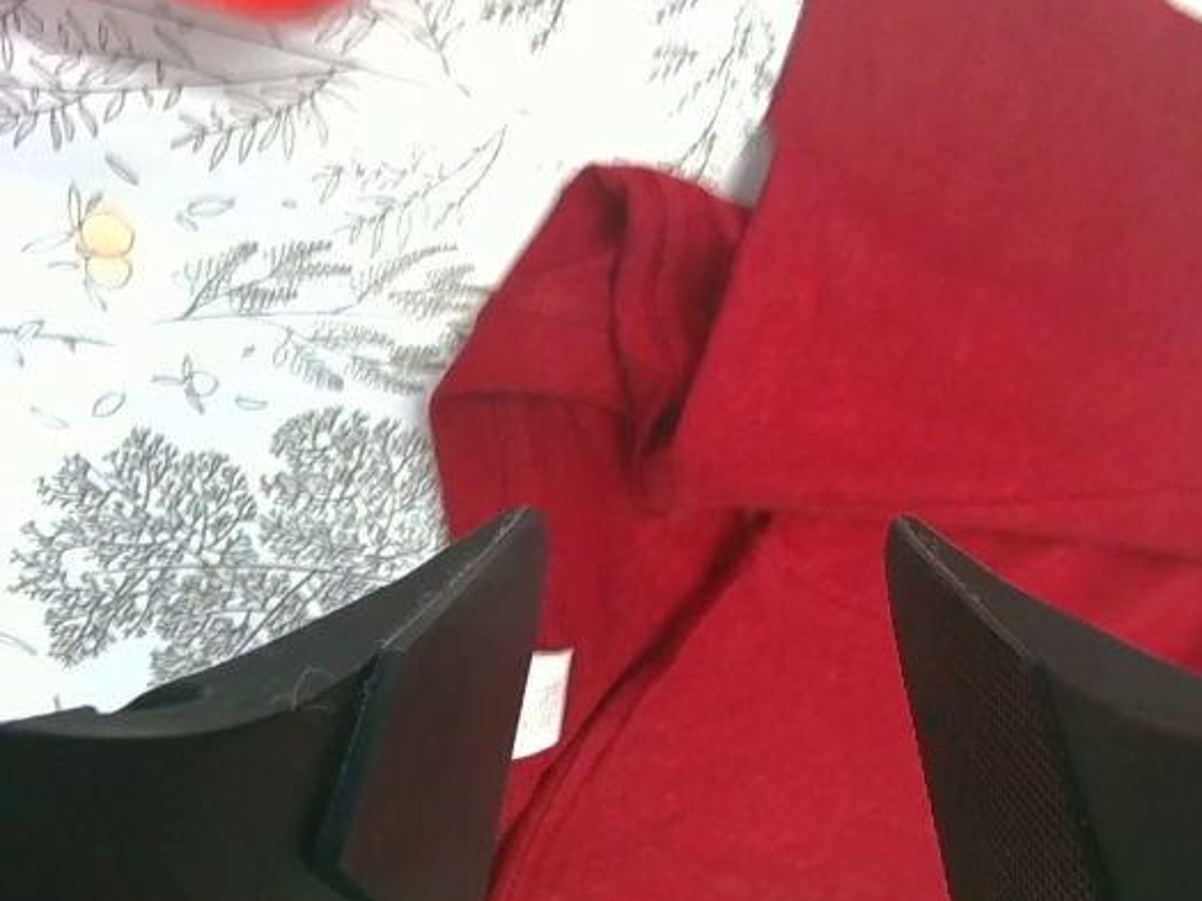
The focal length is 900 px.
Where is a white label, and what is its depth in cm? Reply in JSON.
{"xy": [542, 714], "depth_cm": 22.9}
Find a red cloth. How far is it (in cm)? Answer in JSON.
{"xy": [1021, 292], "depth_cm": 24.3}
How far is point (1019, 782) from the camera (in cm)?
8.3
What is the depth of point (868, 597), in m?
0.249
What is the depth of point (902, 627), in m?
0.135
